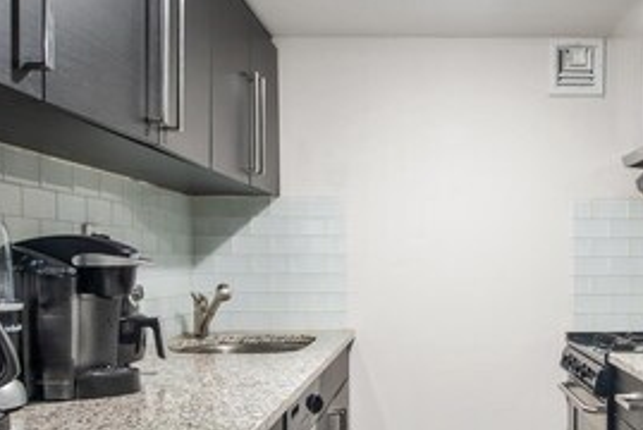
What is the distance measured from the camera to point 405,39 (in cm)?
293

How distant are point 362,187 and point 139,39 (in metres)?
1.43

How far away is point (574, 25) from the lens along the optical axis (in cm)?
265

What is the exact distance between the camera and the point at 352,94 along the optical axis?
2952mm

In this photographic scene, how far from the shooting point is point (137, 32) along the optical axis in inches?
64.1

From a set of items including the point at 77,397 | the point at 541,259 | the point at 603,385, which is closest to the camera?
the point at 77,397

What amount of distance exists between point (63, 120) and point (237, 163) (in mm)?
1004

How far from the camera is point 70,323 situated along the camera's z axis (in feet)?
5.16

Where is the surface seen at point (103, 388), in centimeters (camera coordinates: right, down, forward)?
(-47, 39, 159)

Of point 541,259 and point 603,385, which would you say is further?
point 541,259

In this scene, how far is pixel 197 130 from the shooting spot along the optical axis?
2.01 metres

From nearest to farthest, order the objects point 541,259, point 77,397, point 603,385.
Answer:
point 77,397
point 603,385
point 541,259

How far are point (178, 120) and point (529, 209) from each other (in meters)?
1.59

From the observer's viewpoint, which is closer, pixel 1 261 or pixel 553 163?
pixel 1 261

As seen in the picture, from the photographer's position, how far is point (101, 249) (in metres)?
1.71

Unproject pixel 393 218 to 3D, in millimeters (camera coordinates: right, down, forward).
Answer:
(320, 20, 2891)

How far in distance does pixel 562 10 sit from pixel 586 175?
0.69 metres

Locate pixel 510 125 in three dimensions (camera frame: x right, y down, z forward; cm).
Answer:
(81, -38, 284)

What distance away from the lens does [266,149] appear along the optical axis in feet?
9.09

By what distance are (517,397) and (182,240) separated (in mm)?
1551

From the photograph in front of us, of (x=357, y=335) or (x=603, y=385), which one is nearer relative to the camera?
(x=603, y=385)

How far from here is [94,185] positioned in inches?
87.8

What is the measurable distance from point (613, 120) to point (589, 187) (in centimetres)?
30
